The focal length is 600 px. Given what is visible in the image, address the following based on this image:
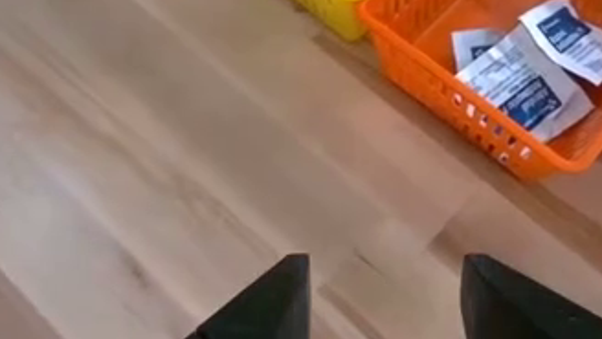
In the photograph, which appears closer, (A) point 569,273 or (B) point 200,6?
(A) point 569,273

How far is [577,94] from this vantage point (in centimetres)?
26.5

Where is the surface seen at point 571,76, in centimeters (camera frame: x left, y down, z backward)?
(-12.5, -4.3, -26.9)

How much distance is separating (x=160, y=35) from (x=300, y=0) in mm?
74

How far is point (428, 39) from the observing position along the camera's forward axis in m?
0.299

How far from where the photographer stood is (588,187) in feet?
0.893

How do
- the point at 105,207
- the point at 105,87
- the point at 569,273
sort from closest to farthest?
the point at 569,273 < the point at 105,207 < the point at 105,87

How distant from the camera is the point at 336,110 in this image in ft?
0.957

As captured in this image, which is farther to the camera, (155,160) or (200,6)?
(200,6)

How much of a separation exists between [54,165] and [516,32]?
0.226 metres

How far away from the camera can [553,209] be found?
10.59 inches

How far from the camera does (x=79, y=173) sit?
0.286 meters

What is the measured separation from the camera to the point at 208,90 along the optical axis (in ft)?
0.978

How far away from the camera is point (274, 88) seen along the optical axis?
0.297m

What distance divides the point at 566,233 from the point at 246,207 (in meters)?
0.146

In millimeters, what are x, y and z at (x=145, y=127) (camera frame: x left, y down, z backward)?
(74, -20, -292)

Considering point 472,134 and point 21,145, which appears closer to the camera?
point 472,134

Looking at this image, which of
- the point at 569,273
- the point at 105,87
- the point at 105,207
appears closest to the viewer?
the point at 569,273

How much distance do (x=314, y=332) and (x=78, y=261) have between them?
110 millimetres

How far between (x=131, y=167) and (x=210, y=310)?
0.078 meters

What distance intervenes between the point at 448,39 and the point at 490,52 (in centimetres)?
2.9

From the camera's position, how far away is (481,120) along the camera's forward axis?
0.247 metres

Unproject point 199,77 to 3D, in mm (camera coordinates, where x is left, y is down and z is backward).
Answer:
(50, -46, -301)
